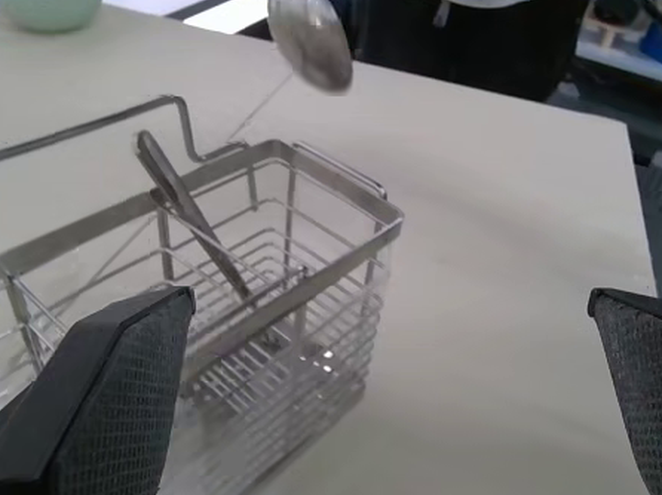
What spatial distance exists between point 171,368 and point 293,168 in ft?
0.61

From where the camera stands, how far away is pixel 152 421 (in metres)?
0.08

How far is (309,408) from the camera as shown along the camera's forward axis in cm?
29.8

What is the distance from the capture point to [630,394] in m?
0.09

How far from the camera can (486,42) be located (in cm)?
89.7

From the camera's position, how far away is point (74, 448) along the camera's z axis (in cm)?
6.0

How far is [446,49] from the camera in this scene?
0.93 metres

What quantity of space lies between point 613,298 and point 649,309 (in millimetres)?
12

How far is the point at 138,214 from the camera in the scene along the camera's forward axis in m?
0.24

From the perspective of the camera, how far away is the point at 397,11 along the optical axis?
0.92m

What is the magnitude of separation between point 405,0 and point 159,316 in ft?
3.01

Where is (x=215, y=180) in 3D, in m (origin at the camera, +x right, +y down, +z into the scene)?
(-0.051, -0.030, 0.263)

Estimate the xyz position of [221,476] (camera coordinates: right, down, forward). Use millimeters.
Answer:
(-51, 107, 270)

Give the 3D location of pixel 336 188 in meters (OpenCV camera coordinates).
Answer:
(0.002, -0.026, 0.259)

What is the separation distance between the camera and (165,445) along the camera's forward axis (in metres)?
0.09
